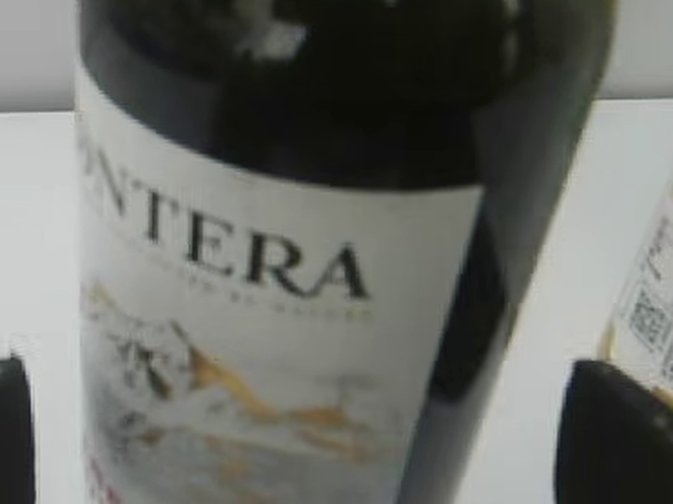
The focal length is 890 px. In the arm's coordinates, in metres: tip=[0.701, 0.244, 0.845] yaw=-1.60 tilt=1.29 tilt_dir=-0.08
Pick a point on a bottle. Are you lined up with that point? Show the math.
Bottle: at (314, 329)
Going straight down, the gripper lands: below the picture
Offset right in the picture ≈ -0.005 m
Offset up in the picture ≈ -0.013 m (measured parallel to the ground, though from here the point appears above the landing spot)
Picture right, in the arm's axes = (cos(yaw), sin(yaw)) = (cos(-1.60), sin(-1.60)) = (-0.029, -1.000)
Picture up, in the arm's axes = (-sin(yaw), cos(yaw)) = (1.000, -0.029)
Move = offset right × picture right + offset up × picture up = -0.005 × (-0.029, -1.000) + (-0.013) × (1.000, -0.029) = (-0.013, 0.005) m
Goal = tip + move = (0.701, 0.244) + (-0.013, 0.005) = (0.688, 0.249) m
Distance to move = √((-0.013)² + 0.005²) = 0.014 m
Lined up (within 0.02 m)? 0.014 < 0.02, so yes
